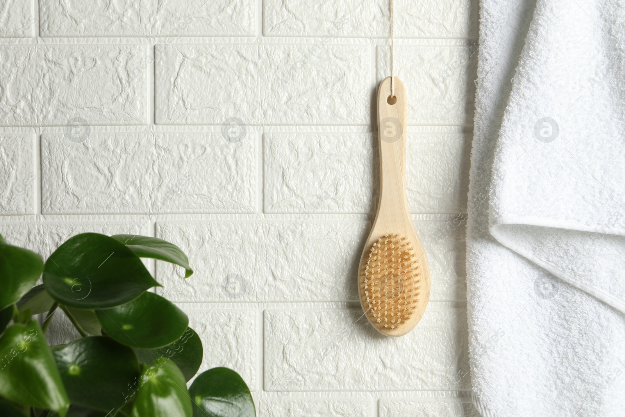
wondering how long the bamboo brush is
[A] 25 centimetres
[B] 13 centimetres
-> A
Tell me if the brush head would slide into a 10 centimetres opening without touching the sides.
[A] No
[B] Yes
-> B
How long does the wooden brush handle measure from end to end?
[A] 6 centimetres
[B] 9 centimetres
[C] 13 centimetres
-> C
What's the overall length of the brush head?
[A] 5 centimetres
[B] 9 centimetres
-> B
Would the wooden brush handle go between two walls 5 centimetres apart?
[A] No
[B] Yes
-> B
